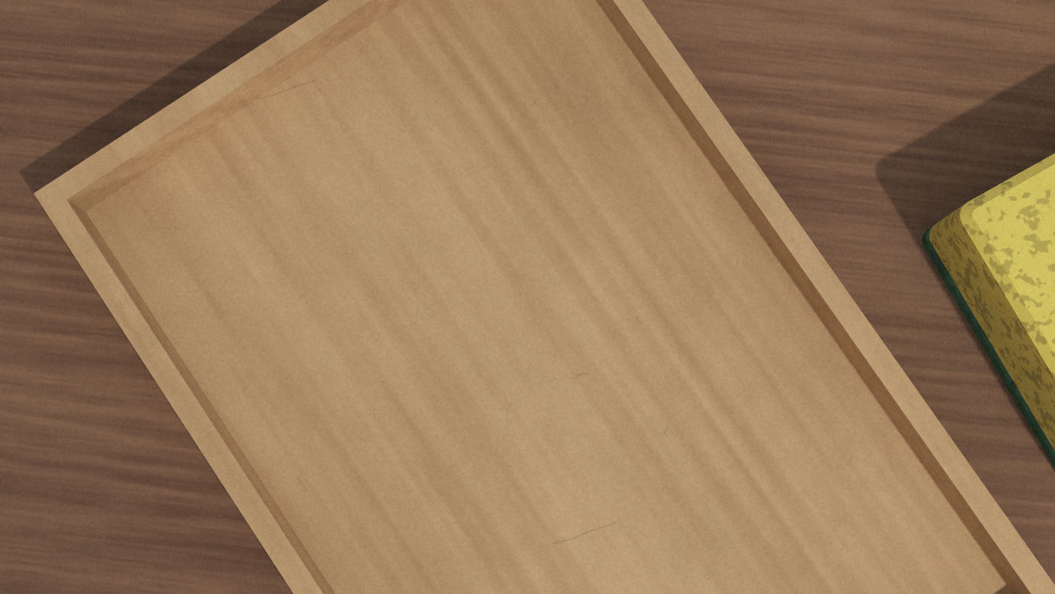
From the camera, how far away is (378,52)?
37.3cm

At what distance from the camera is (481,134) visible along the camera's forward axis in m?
0.370

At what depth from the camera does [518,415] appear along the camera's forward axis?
0.363 metres

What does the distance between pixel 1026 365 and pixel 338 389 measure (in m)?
0.148

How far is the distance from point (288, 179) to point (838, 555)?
0.484ft

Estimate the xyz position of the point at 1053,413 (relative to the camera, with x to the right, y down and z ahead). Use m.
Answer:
(0.110, 0.024, 0.343)

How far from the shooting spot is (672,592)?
1.174ft

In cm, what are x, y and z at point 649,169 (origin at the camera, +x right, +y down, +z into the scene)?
(2.7, -2.9, 36.9)

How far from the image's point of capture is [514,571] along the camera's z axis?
35.9 cm

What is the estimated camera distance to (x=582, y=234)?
14.47 inches

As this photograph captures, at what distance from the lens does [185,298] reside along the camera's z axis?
1.202 ft

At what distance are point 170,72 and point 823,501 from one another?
176 millimetres

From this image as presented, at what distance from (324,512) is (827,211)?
131mm

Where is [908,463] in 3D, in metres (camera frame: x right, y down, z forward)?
(0.084, 0.037, 0.361)

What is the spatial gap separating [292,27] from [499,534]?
120mm

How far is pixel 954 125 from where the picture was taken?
37.3cm

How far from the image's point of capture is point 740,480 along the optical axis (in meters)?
0.361

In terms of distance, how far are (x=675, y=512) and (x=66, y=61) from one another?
172 mm
